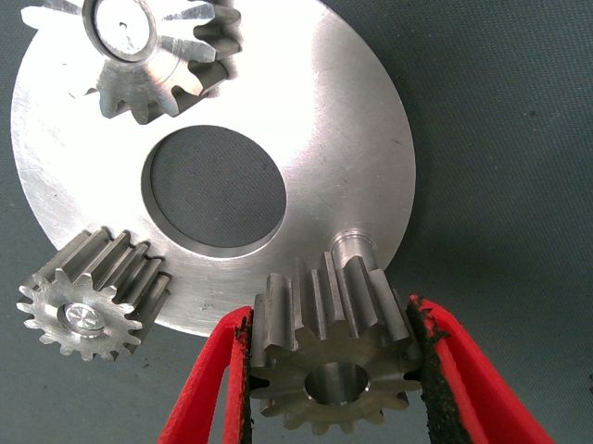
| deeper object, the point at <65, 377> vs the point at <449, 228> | the point at <65, 377> |
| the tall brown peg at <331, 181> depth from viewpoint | tall brown peg not found |
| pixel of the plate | <343, 139> |
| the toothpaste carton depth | toothpaste carton not visible |
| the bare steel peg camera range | 0.123 m |
